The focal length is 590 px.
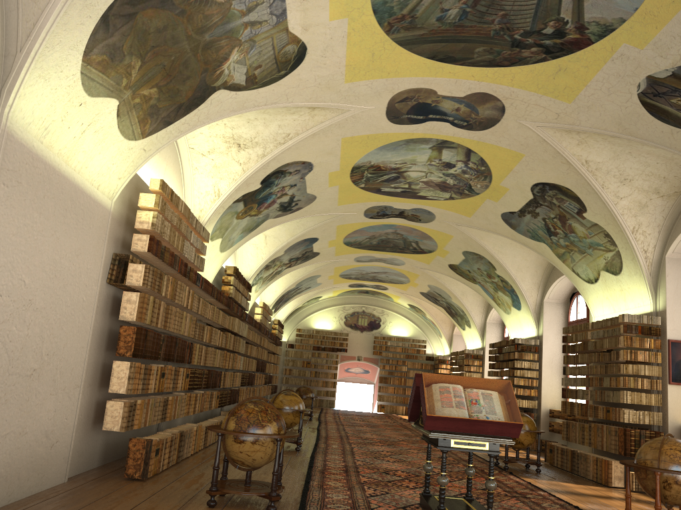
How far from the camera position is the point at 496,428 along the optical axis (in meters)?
7.63

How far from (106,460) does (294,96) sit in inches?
287

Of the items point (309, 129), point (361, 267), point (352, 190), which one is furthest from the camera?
point (361, 267)

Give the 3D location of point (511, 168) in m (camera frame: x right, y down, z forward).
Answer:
(4.18, -2.41, 14.39)

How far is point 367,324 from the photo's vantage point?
38961 mm

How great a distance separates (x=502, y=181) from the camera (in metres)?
15.3

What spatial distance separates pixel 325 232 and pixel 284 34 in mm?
12888

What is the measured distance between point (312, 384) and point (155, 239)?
2873cm

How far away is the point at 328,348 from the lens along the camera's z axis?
3781 cm

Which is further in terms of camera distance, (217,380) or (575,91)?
(217,380)

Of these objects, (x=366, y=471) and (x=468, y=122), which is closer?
(x=366, y=471)

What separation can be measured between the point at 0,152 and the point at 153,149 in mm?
3537

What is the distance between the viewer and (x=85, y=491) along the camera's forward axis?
7910mm

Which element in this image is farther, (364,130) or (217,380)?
(217,380)

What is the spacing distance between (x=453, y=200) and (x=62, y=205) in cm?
1236

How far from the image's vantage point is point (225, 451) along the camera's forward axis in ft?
25.8

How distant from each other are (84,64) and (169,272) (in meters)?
5.20

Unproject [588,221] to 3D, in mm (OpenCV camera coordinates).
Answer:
(6141, -1122, 14579)

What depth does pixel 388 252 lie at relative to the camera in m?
26.0

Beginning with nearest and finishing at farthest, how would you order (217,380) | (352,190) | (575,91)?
(575,91) → (217,380) → (352,190)

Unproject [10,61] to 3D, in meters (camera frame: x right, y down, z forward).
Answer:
(-3.44, -2.14, 6.15)

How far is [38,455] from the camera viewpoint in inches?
296

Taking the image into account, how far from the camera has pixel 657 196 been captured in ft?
43.0
